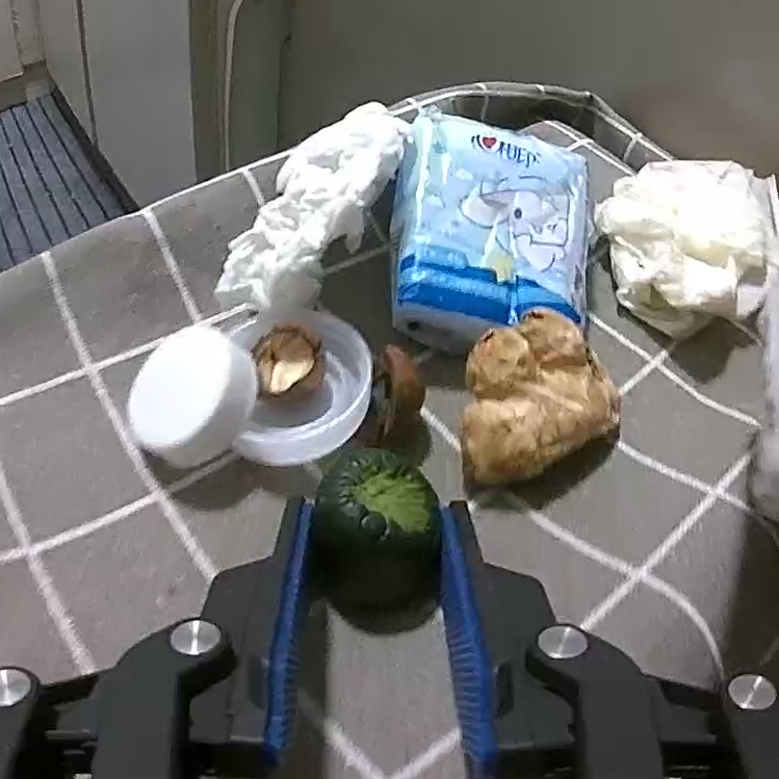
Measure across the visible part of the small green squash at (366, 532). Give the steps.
Actual span ≈ 2.3 cm
Edges: (314, 532), (439, 532)
Span in the image = 439 − 314 = 125 px
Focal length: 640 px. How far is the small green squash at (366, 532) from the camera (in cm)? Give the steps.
Depth = focal length × actual span ÷ span in the image = 640 × 2.3 ÷ 125 = 11.8 cm
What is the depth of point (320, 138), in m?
0.17
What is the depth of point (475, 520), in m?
0.14
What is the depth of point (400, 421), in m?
0.15
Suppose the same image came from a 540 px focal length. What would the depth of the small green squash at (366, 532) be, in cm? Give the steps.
Depth = focal length × actual span ÷ span in the image = 540 × 2.3 ÷ 125 = 9.9 cm
